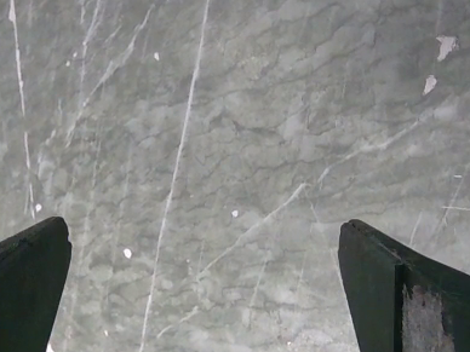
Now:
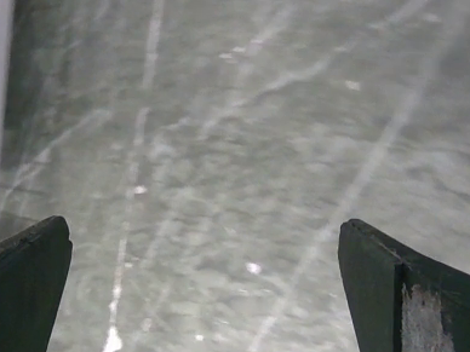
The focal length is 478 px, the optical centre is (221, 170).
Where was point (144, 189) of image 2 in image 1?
[41, 206]
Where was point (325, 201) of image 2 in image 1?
[160, 172]
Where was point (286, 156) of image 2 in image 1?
[126, 140]
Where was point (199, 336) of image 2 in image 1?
[106, 331]
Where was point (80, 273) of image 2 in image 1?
hidden
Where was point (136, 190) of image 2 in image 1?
[36, 209]
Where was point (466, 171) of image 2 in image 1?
[254, 105]
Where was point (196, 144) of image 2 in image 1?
[66, 151]
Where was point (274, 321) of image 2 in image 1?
[151, 299]
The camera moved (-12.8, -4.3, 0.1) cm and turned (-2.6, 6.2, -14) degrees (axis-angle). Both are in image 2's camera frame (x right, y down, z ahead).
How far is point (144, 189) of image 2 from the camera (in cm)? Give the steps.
In image 1: (41, 206)
Lens distortion: small
Corrected for the turn = (41, 206) rotated by (2.6, -6.2, 14) degrees = (-21, 132)
Shift in x = -21 - 144 = -165 px
Pixels from centre = -21 - 221 = -242 px
Depth = (focal length × move right - pixels from centre × move ahead) / shift = (478 × (-12.8) - (-242) × 0.1) / (-165) = (-6118.4 - (-24.2)) / (-165) = -6094.2 / (-165) = 36.9 cm
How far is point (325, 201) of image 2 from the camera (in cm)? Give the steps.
In image 1: (160, 172)
Lens distortion: small
Corrected for the turn = (160, 172) rotated by (2.6, -6.2, 14) degrees = (111, 129)
Shift in x = 111 - 325 = -214 px
Pixels from centre = 111 - 221 = -110 px
Depth = (focal length × move right - pixels from centre × move ahead) / shift = (478 × (-12.8) - (-110) × 0.1) / (-214) = (-6118.4 - (-11)) / (-214) = -6107.4 / (-214) = 28.5 cm
